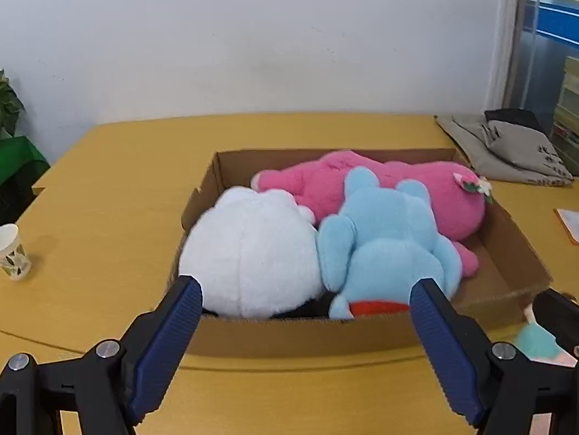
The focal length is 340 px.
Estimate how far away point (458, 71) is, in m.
0.947
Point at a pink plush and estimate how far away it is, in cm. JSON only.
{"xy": [313, 184], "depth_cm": 47.5}
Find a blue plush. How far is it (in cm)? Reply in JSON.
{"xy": [383, 243], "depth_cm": 34.1}
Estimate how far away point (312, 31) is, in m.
0.866
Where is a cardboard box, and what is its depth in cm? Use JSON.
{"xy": [511, 275], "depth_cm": 40.3}
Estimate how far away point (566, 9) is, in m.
0.656
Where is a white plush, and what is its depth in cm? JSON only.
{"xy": [249, 250], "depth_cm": 31.1}
